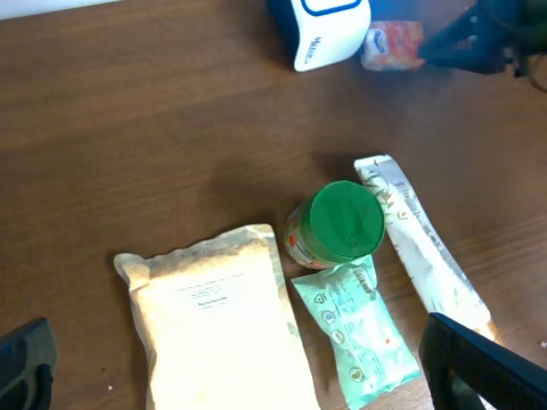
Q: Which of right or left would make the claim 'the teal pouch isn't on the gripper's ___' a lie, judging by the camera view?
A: Right
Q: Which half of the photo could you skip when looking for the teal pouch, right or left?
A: Left
